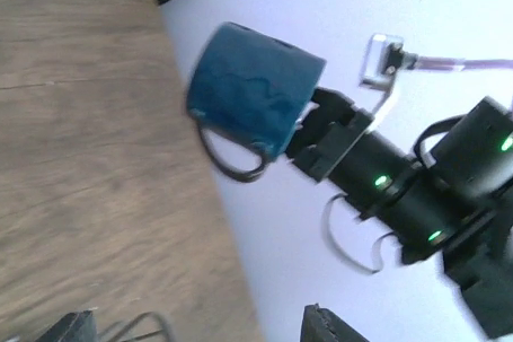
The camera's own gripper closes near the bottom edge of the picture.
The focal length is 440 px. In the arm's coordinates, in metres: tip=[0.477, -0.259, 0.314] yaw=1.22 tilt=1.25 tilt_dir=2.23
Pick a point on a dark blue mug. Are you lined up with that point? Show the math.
Dark blue mug: at (253, 85)
Where the gripper would land if lowered vertically: left of the picture
Gap right in the picture ≈ 0.142 m
Gap up in the picture ≈ 0.186 m
Picture right, in the arm's axes = (cos(yaw), sin(yaw)) = (cos(1.22), sin(1.22)) = (0.344, 0.939)
Picture up, in the arm's axes = (-sin(yaw), cos(yaw)) = (-0.939, 0.344)
Move = gap right × picture right + gap up × picture up = 0.142 × (0.344, 0.939) + 0.186 × (-0.939, 0.344) = (-0.126, 0.197) m
New position = tip + move = (0.477, -0.259) + (-0.126, 0.197) = (0.351, -0.062) m
Distance to move = √((-0.126)² + 0.197²) = 0.234 m
Lined up (within 0.02 m)? 0.234 ≥ 0.02, so no
